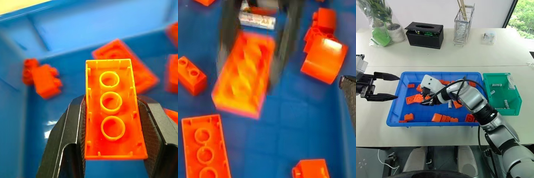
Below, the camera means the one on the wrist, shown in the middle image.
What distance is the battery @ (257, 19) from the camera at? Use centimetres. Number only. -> 27.7
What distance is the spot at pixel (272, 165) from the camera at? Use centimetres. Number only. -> 21.4
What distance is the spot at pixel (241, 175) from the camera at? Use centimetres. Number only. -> 20.6
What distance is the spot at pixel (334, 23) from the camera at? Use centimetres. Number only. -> 28.9
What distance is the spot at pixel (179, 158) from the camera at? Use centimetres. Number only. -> 20.3
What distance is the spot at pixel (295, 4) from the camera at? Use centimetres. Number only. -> 19.8
